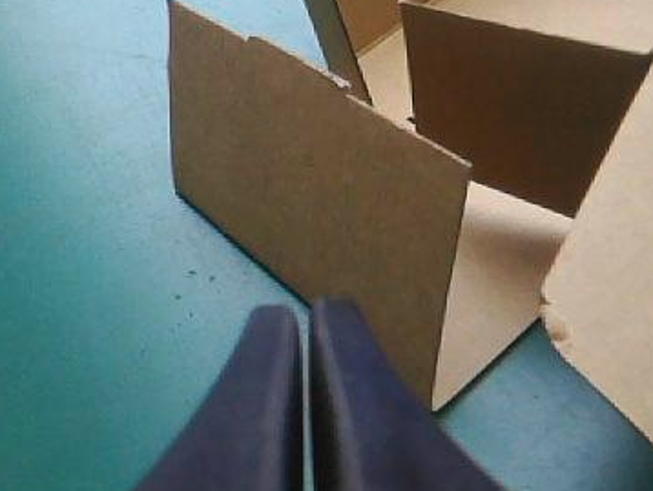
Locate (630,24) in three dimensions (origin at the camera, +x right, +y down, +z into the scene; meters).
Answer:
(0.153, -0.111, 0.452)

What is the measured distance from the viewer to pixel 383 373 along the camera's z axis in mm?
99

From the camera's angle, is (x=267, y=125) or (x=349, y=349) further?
(x=267, y=125)

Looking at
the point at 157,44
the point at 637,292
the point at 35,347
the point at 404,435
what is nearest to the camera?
the point at 404,435

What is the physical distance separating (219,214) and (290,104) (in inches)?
3.59

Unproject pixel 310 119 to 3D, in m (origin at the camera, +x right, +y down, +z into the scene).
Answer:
(-0.006, -0.046, 0.329)

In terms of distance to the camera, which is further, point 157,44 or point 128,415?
point 157,44

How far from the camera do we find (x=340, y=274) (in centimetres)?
34.9

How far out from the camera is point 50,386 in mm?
377

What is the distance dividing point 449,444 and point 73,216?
15.11 inches

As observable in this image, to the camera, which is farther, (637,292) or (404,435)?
(637,292)

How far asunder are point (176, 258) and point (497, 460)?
0.169 m

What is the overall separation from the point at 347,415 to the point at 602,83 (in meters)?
0.239

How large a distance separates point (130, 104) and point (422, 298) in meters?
0.250

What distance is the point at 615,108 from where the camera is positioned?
1.001 feet

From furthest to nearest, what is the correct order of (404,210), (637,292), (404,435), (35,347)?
1. (35,347)
2. (404,210)
3. (637,292)
4. (404,435)

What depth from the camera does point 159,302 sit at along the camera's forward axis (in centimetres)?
39.5

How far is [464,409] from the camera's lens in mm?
332

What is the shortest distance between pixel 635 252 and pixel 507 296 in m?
0.147

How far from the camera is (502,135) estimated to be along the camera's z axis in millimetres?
352

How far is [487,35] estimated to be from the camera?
31.8cm

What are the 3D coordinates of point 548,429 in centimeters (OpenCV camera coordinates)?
(7.5, 6.1, 32.1)

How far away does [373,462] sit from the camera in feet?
0.269
